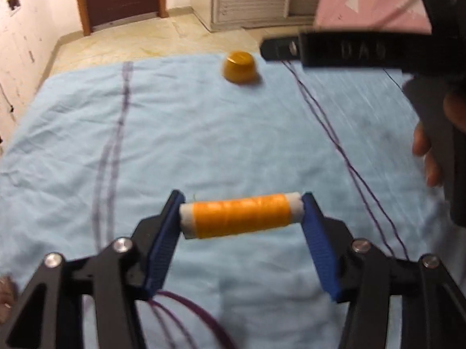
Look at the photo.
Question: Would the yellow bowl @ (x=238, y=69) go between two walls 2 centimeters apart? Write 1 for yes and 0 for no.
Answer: 0

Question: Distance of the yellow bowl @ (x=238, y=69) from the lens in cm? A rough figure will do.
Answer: around 27 centimeters

